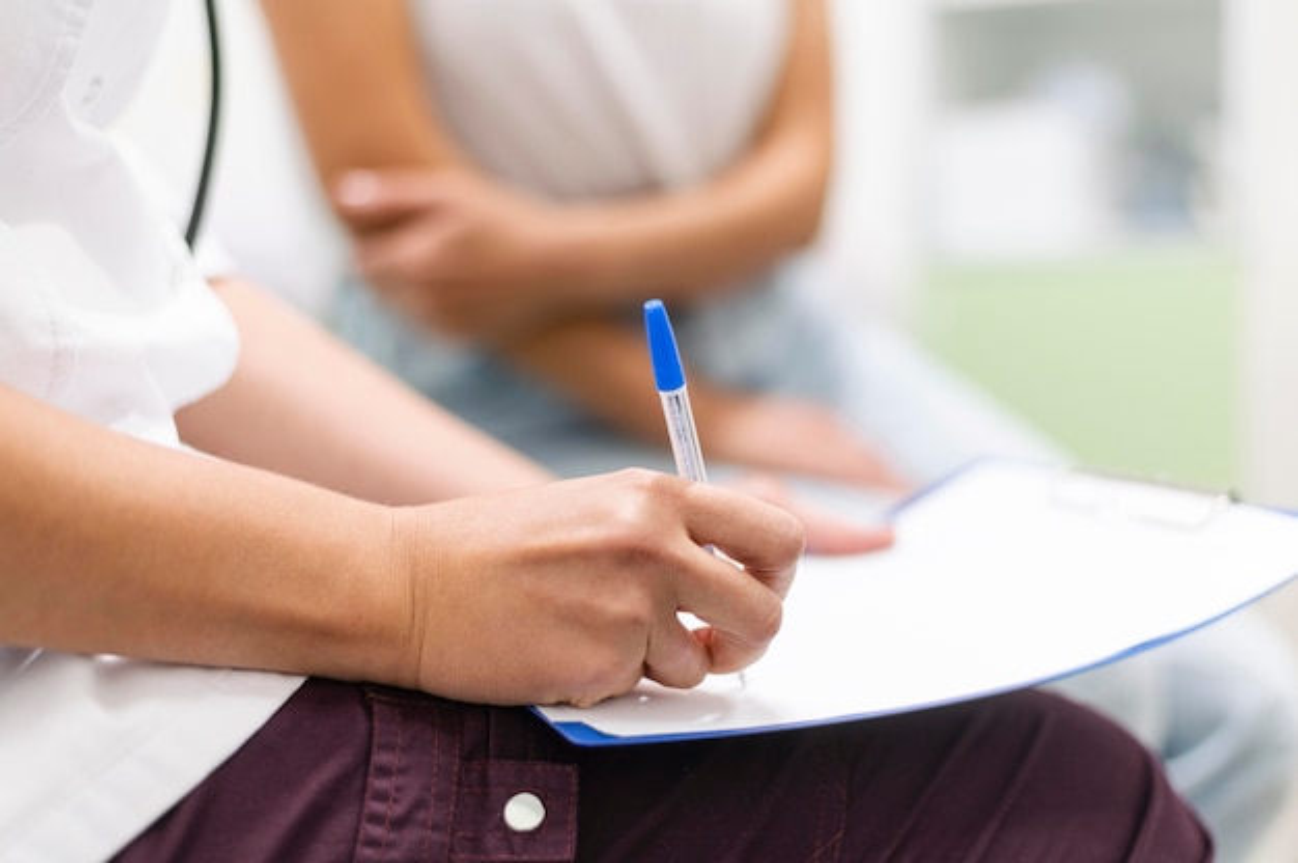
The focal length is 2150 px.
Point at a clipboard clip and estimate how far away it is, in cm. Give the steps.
Position in the image: (1137, 500)
Edges: (1050, 488), (1228, 507)
Apparent size = √((1228 − 1050)² + (507 − 488)²) = 179 px
True size ≈ 8.3 cm
Depth = focal length × true size / apparent size = 2150 × 8.3 / 179 = 99.7 cm
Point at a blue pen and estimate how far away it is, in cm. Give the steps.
Position in the image: (679, 407)
Edges: (654, 299), (745, 685)
Apparent size = √((745 − 654)² + (685 − 299)²) = 397 px
True size ≈ 15.5 cm
Depth = focal length × true size / apparent size = 2150 × 15.5 / 397 = 83.9 cm
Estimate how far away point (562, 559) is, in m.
0.81
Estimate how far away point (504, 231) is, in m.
1.46
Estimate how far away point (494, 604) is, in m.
0.81
